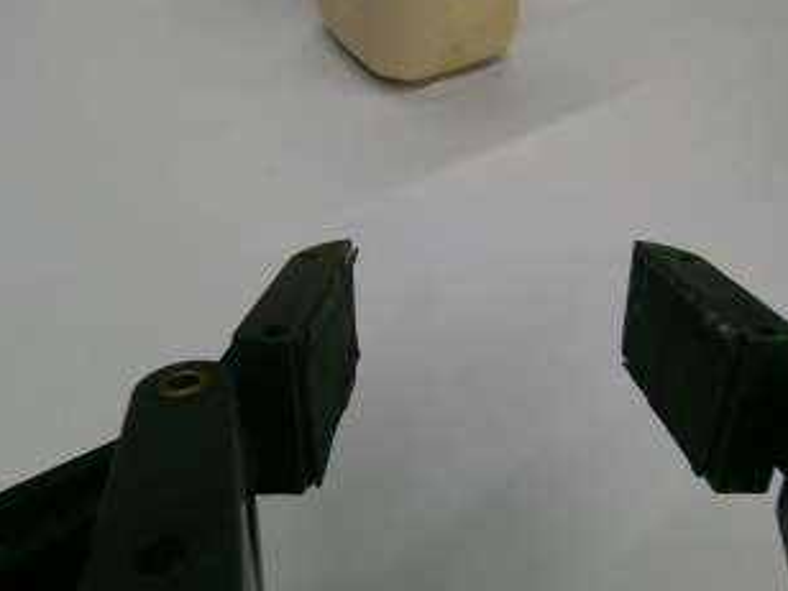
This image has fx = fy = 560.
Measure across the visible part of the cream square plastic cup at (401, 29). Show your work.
Real size ≈ 8.8 cm
Edge pixels: (328, 29), (512, 29)
Size in pixels = 512 - 328 = 184 px
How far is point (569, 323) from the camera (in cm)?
19.0
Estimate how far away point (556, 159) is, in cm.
24.1
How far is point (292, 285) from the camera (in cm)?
9.0
